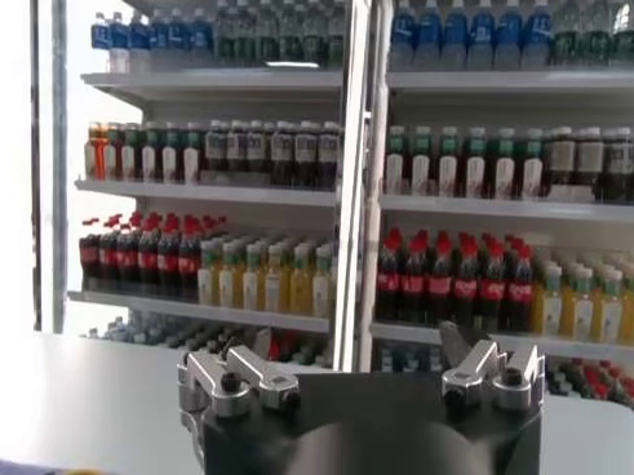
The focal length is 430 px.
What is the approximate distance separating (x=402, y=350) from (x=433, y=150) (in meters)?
0.637

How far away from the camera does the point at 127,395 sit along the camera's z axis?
1.975 feet

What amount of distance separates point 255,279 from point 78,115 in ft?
4.836

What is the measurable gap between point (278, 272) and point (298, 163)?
12.88 inches

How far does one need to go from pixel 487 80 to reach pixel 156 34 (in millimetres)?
1017

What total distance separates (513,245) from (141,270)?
1126 millimetres

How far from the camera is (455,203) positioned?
1.120 meters

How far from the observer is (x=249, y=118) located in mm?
1595

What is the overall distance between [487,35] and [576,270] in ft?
2.202

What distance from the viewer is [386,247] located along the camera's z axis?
1.180 m

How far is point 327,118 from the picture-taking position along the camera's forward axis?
149.6cm

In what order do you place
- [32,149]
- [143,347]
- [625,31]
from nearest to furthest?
1. [143,347]
2. [625,31]
3. [32,149]

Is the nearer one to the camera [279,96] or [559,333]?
[559,333]

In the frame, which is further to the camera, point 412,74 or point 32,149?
point 32,149

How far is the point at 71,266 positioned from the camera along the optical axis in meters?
2.199

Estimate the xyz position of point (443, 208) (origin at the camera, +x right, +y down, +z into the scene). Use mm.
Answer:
(342, -78, 1135)

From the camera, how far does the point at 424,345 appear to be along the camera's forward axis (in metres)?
1.370

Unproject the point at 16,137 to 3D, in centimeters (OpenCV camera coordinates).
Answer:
(-148.0, -49.3, 221.2)

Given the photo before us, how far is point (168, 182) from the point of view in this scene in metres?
1.360

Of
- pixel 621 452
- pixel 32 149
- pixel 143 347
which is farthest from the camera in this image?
pixel 32 149

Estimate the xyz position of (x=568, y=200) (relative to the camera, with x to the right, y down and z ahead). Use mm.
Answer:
(665, -97, 1083)

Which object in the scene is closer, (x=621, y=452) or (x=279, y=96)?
(x=621, y=452)

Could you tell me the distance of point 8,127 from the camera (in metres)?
2.215
